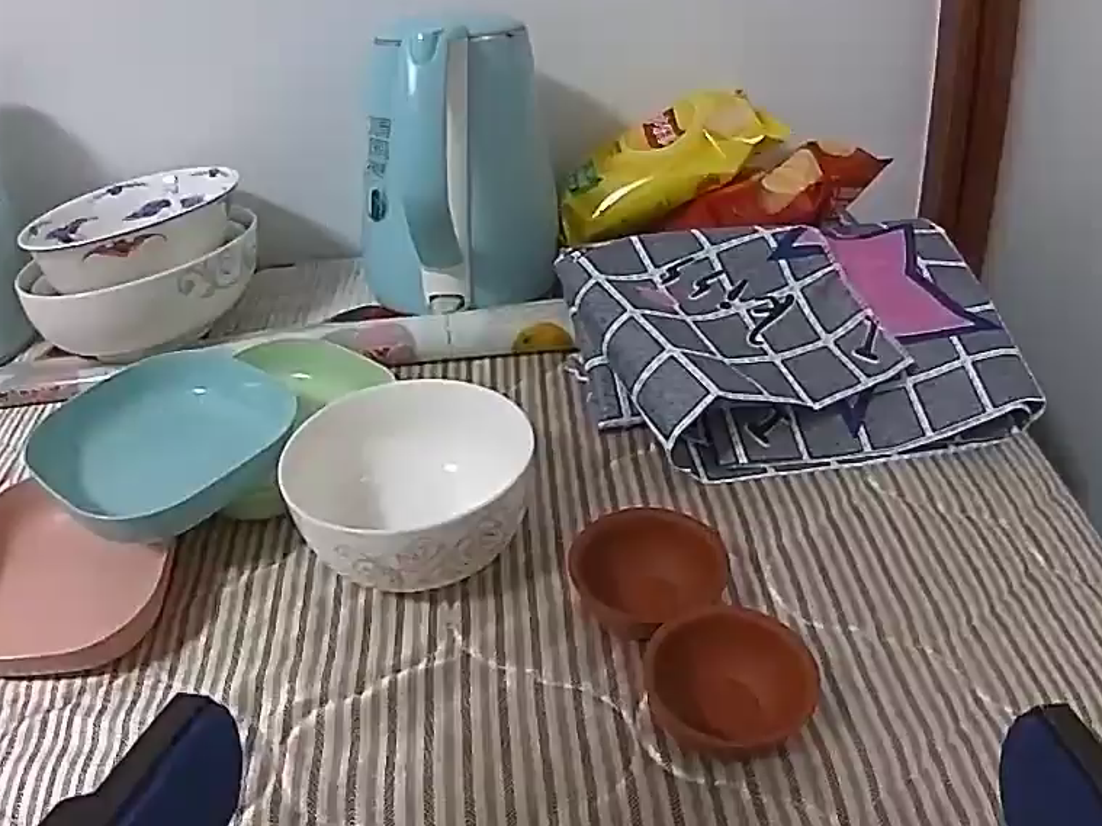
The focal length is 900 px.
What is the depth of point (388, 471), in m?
0.460
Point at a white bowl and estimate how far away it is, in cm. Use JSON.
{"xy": [405, 479], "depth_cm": 46.1}
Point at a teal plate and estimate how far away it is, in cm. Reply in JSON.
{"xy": [156, 447], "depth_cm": 45.9}
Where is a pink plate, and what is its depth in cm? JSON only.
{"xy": [35, 591], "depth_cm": 40.6}
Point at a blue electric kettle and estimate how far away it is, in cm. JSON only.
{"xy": [455, 166], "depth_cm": 55.0}
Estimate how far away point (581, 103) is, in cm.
70.1
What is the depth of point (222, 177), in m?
0.635
